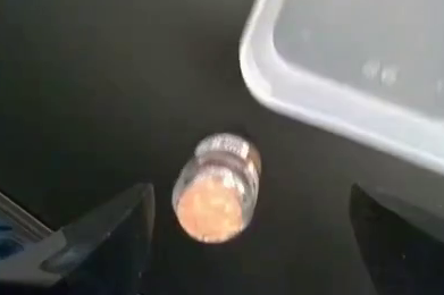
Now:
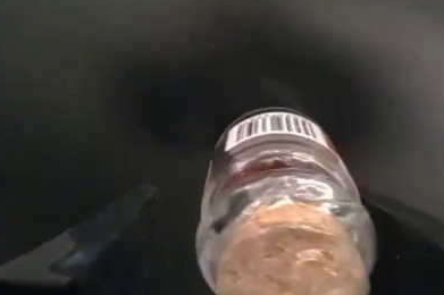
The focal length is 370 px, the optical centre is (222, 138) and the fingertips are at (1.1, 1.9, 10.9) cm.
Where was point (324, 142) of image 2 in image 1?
[245, 155]
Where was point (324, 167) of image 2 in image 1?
[237, 167]
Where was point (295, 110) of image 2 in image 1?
[243, 137]
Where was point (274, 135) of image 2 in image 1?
[219, 149]
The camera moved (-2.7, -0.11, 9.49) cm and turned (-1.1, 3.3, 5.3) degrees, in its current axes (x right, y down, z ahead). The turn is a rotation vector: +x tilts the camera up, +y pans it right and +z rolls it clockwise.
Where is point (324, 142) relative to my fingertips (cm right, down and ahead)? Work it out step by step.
In image 1: (245, 155)
Lens distortion: small
Corrected for the turn = (245, 155) rotated by (1.1, -3.3, -5.3) degrees = (225, 147)
Disparity in x = 225 - 324 = -99 px
Pixels from centre = 225 - 222 = 3 px
Depth = (focal length * move right - pixels from centre * move ahead) / disparity = (370 * (-2.7) - 3 * 9.49) / (-99) = (-999 - 28.47) / (-99) = -1027.47 / (-99) = 10.4 cm
Right of the camera = (x - centre x) * depth / focal length = (324 - 222) * 10.4 / 370 = 2.9 cm
Down from the camera = (y - centre y) * depth / focal length = (142 - 138) * 10.4 / 370 = 0.1 cm
From the fingertips = (right, down, depth) - fingertips = (2.9, 0.1, 10.4) - (1.1, 1.9, 10.9) = (1.8, -1.8, -0.5) cm
Between the fingers? no
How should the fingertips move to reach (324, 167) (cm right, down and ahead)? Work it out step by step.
In image 1: (237, 167)
Lens distortion: small
Corrected for the turn = (237, 167) rotated by (1.1, -3.3, -5.3) degrees = (218, 159)
Disparity in x = 218 - 324 = -106 px
Pixels from centre = 218 - 222 = -4 px
Depth = (focal length * move right - pixels from centre * move ahead) / disparity = (370 * (-2.7) - (-4) * 9.49) / (-106) = (-999 - (-37.96)) / (-106) = -961.04 / (-106) = 9.1 cm
Right of the camera = (x - centre x) * depth / focal length = (324 - 222) * 9.1 / 370 = 2.5 cm
Down from the camera = (y - centre y) * depth / focal length = (167 - 138) * 9.1 / 370 = 0.7 cm
From the fingertips = (right, down, depth) - fingertips = (2.5, 0.7, 9.1) - (1.1, 1.9, 10.9) = (1.4, -1.2, -1.8) cm
Between the fingers? maybe
